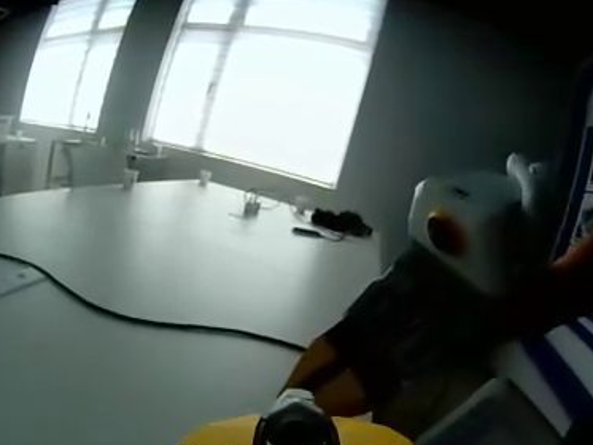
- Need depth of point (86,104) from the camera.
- Depth: 3.196 metres.
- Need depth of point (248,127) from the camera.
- Depth: 2.651 metres.
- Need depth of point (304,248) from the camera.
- Depth: 1.121 metres.
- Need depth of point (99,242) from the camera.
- Depth: 0.692 metres.
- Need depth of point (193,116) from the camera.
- Depth: 2.814 metres.
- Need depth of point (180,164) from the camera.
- Depth: 2.816 metres.
